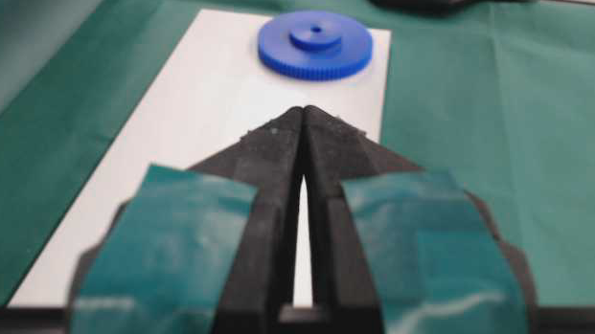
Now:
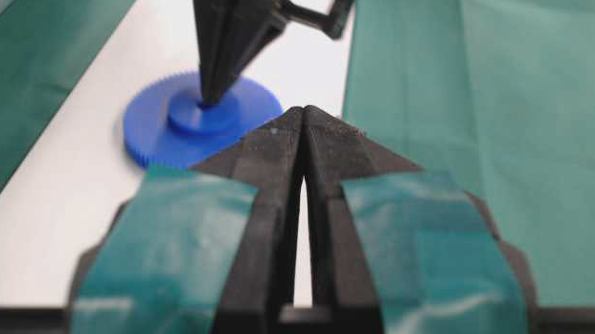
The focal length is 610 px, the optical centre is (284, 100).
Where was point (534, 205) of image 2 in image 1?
[572, 257]
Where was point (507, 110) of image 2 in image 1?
[543, 158]
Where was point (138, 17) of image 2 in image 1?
[177, 65]
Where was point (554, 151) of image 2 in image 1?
[592, 201]
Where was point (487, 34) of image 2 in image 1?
[521, 79]
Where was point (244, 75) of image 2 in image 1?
hidden
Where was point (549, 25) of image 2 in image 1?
[584, 69]
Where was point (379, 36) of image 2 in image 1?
[413, 82]
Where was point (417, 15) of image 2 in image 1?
[450, 60]
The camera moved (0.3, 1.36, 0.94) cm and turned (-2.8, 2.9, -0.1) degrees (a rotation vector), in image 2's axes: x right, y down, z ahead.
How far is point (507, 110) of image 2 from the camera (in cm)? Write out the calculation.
Match in image 1: (543, 158)
Lens distortion: small
Without the rotation = (543, 158) rotated by (2.8, -2.9, 0.1) degrees = (506, 128)
Shift in y = 128 − 110 = 18 px
Pixels from centre = 128 − 100 = 28 px
Depth = (focal length × move down − pixels from centre × move ahead) / shift = (610 × 1.36 − 28 × 0.94) / 18 = (829.6 − 26.32) / 18 = 803.28 / 18 = 44.6 cm
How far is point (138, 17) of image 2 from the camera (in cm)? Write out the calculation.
Match in image 1: (177, 65)
Lens distortion: small
Without the rotation = (177, 65) rotated by (2.8, -2.9, 0.1) degrees = (144, 34)
Shift in y = 34 − 17 = 17 px
Pixels from centre = 34 − 100 = -66 px
Depth = (focal length × move down − pixels from centre × move ahead) / shift = (610 × 1.36 − (-66) × 0.94) / 17 = (829.6 − (-62.04)) / 17 = 891.64 / 17 = 52.4 cm
